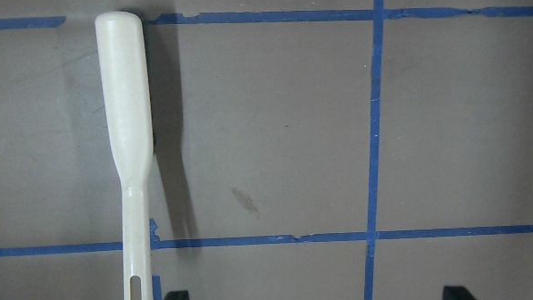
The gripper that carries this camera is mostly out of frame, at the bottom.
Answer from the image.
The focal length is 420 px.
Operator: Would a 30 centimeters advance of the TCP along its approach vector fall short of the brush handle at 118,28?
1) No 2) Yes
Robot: 1
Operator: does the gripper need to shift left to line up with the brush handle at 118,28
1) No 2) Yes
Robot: 2
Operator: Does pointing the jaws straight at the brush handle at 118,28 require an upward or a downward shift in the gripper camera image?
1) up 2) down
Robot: 1
